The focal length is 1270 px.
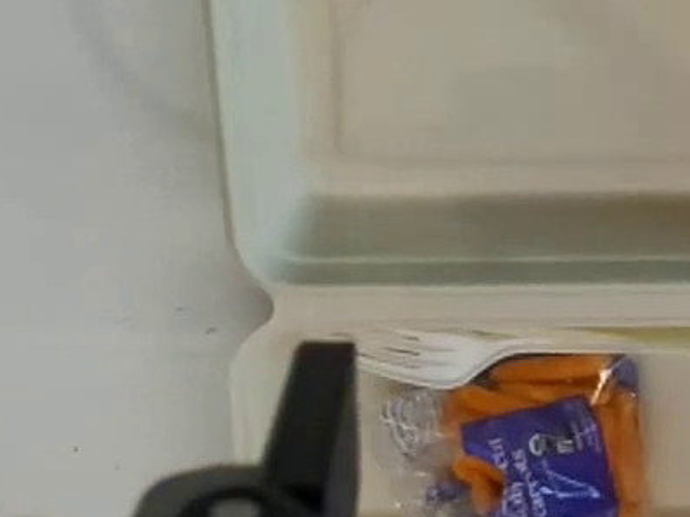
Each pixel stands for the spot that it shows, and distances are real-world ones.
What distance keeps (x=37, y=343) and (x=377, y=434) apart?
0.433 ft

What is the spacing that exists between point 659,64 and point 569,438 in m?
0.14

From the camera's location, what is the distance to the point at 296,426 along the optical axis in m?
0.13

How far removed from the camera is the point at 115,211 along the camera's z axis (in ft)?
1.48

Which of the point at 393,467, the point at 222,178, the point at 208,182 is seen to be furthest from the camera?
the point at 393,467

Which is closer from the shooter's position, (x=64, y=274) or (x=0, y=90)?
(x=0, y=90)

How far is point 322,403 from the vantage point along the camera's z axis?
0.14 meters

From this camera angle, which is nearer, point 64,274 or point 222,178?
point 222,178

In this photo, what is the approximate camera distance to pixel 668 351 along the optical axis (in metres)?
0.45

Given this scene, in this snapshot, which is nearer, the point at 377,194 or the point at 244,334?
the point at 377,194

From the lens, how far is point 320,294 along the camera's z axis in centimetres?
40.1

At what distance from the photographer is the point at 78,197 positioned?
17.65 inches

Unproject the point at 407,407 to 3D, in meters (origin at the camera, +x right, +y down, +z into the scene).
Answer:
(0.024, 0.057, 0.481)

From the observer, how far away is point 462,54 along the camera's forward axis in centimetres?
40.6

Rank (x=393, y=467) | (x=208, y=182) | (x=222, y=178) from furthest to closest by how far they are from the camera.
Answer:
(x=393, y=467)
(x=208, y=182)
(x=222, y=178)

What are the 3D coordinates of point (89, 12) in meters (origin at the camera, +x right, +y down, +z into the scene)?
(-0.080, -0.078, 0.411)

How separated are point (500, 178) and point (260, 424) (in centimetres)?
13.4

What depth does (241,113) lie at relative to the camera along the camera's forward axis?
15.37 inches

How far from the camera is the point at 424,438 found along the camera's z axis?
1.589ft

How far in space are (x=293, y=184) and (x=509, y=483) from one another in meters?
0.14

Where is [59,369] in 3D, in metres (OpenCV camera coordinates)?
(-0.107, 0.042, 0.491)

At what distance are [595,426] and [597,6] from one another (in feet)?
0.53

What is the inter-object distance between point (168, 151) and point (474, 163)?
0.339 ft
